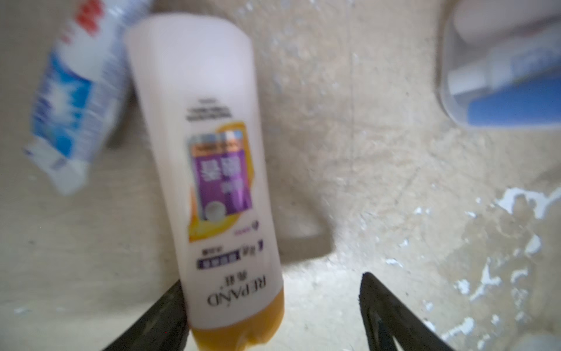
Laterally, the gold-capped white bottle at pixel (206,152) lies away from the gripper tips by 2.4 cm to the left.
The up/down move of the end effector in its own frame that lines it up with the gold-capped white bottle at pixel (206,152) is 6.5 cm up.
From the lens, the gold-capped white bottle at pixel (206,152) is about 6.4 cm away.
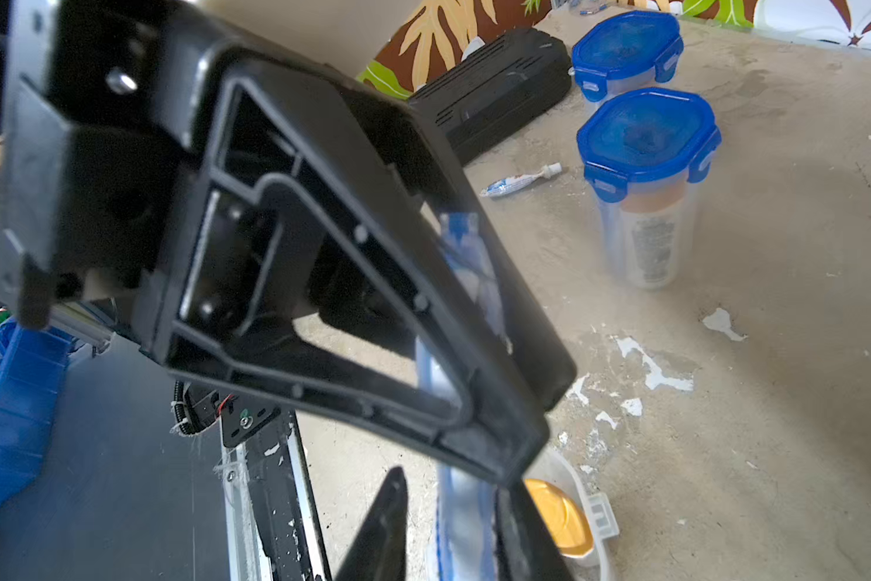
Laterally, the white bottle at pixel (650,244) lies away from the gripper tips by 15.9 cm to the right.
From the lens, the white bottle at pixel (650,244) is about 31.4 cm away.
